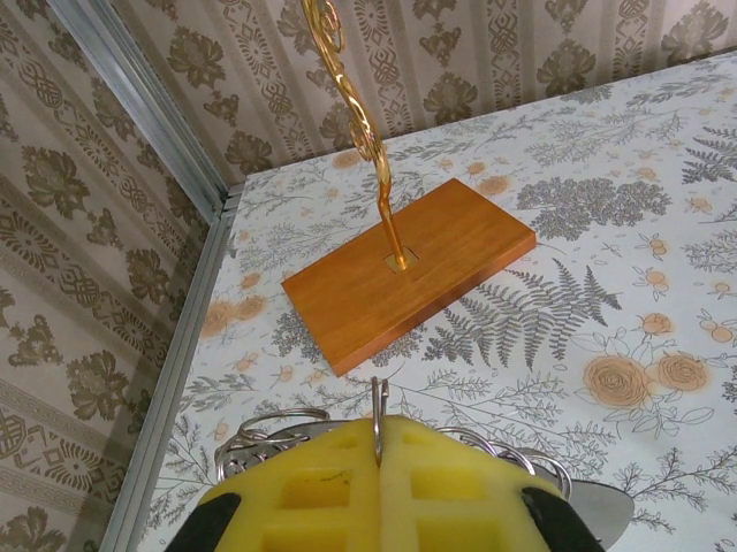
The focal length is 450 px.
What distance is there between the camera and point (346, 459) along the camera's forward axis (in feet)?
0.240

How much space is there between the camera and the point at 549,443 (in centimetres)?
29.3

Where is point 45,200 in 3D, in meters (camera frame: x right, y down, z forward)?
(-0.297, -0.069, 0.403)

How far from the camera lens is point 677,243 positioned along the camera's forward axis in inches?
14.40

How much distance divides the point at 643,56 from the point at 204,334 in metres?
0.595

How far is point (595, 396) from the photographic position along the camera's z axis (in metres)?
0.305

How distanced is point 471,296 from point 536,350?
74 mm

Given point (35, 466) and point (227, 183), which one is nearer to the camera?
point (35, 466)

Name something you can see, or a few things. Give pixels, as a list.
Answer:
- keyring (270, 423)

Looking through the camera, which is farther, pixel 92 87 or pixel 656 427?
pixel 92 87

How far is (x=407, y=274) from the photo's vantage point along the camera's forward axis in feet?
1.320

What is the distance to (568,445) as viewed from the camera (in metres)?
0.290

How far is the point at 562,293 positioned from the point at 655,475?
146mm

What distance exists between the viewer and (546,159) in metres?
0.478

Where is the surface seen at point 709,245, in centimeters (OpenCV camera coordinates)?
(27.0, -2.5, 35.6)

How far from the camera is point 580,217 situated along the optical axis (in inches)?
16.25

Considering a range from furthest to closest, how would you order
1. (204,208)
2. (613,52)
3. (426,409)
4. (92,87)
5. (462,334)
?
(204,208), (613,52), (92,87), (462,334), (426,409)

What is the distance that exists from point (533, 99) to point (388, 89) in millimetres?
187
